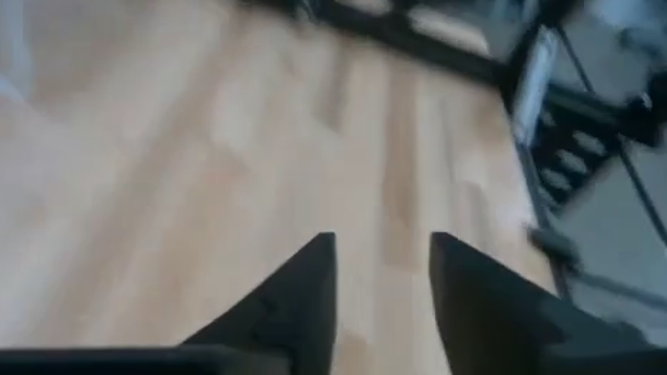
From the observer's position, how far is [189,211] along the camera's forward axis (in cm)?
37.1

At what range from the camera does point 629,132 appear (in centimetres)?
71.3

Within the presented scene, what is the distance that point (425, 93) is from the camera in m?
0.618

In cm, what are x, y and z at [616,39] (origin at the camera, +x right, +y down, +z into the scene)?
(254.0, -133.0, 401.3)

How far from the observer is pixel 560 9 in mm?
591

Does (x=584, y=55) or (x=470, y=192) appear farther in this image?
(x=584, y=55)

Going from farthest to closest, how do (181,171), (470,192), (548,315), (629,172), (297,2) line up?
(629,172) > (297,2) > (470,192) > (181,171) > (548,315)

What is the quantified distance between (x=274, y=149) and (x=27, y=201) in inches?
7.99

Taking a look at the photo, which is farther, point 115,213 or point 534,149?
point 534,149

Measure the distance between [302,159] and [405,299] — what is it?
16.5 cm

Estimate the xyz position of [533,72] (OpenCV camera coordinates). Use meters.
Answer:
(0.273, -0.157, 0.618)

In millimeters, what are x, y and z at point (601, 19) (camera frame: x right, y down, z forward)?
(2518, -1577, 4189)

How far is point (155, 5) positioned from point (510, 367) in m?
0.597

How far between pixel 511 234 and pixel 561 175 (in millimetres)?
362

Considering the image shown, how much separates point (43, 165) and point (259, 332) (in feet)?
1.195

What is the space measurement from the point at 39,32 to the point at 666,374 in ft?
1.806

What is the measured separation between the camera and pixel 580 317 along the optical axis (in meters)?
0.066

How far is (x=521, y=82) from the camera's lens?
2.143 ft

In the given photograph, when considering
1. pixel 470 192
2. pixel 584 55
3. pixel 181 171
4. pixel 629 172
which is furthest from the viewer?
pixel 584 55

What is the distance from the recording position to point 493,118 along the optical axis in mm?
632

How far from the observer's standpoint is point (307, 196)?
42.2cm

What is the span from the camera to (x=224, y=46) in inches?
21.28
